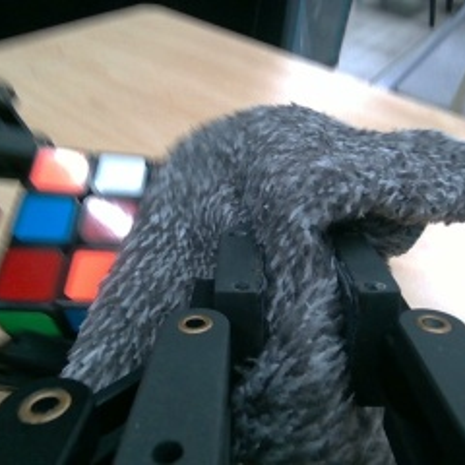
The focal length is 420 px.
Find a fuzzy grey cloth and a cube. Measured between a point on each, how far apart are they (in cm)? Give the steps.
Fuzzy grey cloth: at (330, 183), depth ≈ 8.9 cm
Cube: at (62, 237), depth ≈ 11.7 cm
Difference across the image ≈ 7.1 cm
Depth difference = 11.7 - 8.9 = 2.8 cm
Distance = sqrt(difference across the image^2 + depth difference^2) = sqrt(7.1^2 + 2.8^2) = 7.6 cm
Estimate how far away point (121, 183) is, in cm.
13.2
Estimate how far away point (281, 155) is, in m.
0.10
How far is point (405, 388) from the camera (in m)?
0.07
